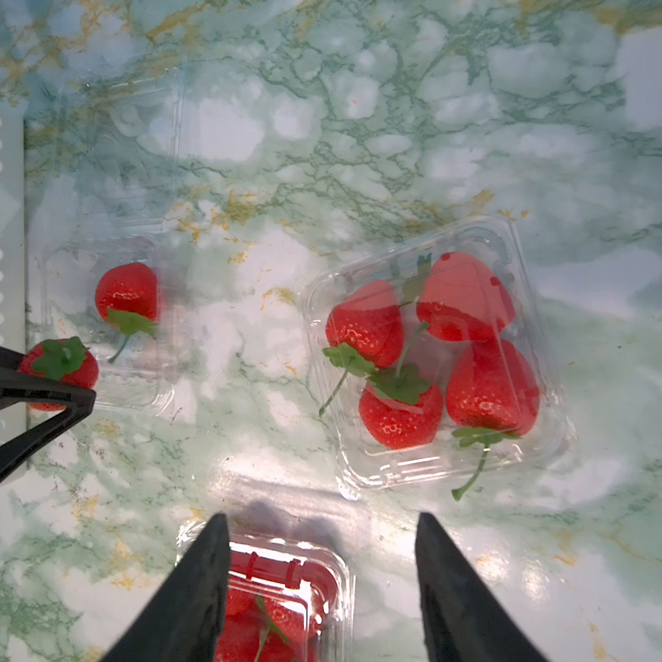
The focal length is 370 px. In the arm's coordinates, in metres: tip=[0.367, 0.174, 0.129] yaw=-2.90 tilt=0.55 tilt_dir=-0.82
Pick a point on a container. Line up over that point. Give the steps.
Container: pixel (374, 465)
Going straight down, the gripper lands at: (364, 438)
Error right in the image: about 0.001 m
Error up in the image: about -0.023 m
Image right, in the arm's axes = (cos(yaw), sin(yaw)) = (cos(-2.90), sin(-2.90)) = (-0.971, -0.239)
Image up, in the arm's axes = (-sin(yaw), cos(yaw)) = (0.239, -0.971)
Move = error right * image right + error up * image up = 0.001 * (-0.971, -0.239) + (-0.023) * (0.239, -0.971) = (-0.006, 0.022) m
Goal = tip + move = (0.367, 0.174) + (-0.006, 0.022) = (0.361, 0.196) m
Length of the move = sqrt((-0.006)^2 + 0.022^2) = 0.023 m
Lined up to begin with (within 0.02 m)? 0.023 >= 0.02, so no
